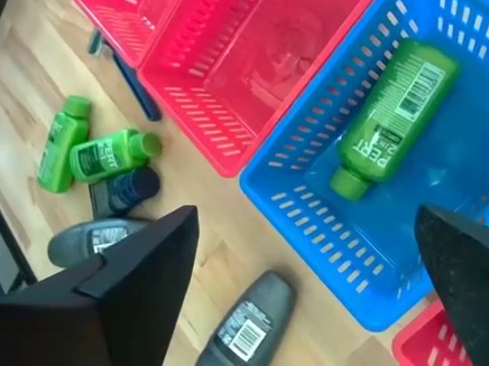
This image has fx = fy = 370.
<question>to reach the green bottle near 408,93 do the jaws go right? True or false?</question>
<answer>true</answer>
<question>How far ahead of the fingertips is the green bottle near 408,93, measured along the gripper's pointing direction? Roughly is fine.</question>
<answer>10 cm</answer>
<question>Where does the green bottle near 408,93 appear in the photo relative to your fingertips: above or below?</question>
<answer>above</answer>
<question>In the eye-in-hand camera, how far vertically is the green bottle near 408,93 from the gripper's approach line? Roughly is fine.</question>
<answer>2 cm up</answer>
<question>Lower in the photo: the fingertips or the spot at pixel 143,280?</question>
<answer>the spot at pixel 143,280</answer>
